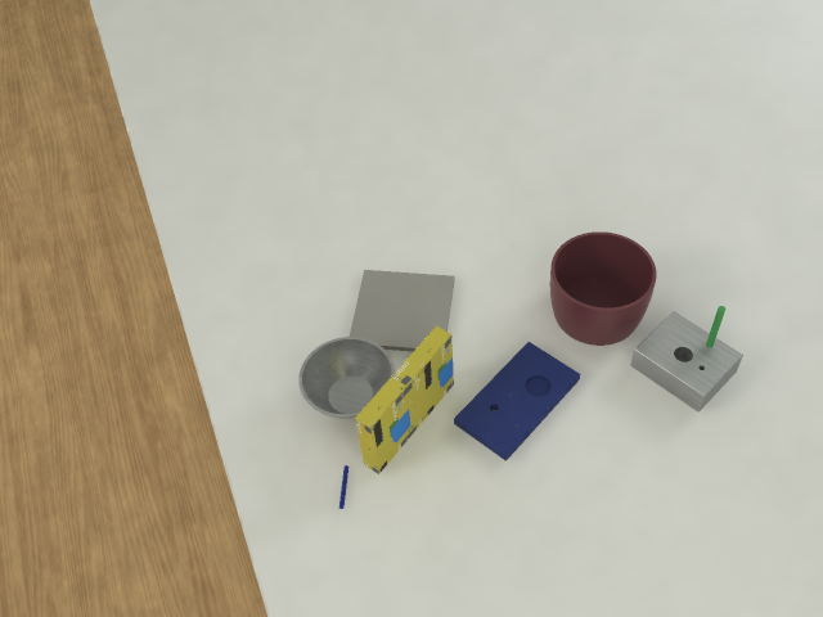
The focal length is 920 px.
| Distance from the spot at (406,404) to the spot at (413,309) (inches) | 6 |
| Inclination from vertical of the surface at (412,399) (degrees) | 0 |
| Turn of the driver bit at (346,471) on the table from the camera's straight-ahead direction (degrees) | 8 |
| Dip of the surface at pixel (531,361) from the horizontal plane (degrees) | 0 |
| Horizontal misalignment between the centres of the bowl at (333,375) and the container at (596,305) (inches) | 9 |
